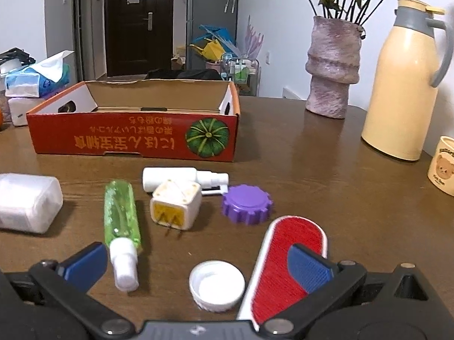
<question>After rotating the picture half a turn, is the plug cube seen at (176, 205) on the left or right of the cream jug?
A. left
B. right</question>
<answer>B</answer>
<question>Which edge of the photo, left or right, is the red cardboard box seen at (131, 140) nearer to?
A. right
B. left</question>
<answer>B</answer>
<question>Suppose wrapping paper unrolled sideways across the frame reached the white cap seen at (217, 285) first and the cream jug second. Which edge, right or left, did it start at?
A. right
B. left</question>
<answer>B</answer>
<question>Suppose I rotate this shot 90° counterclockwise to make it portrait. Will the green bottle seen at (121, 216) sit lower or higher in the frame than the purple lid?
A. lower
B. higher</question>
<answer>A</answer>
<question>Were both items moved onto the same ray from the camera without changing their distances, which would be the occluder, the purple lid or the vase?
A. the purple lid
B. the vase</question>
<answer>A</answer>
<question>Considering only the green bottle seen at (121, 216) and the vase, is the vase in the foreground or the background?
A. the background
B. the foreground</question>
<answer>A</answer>
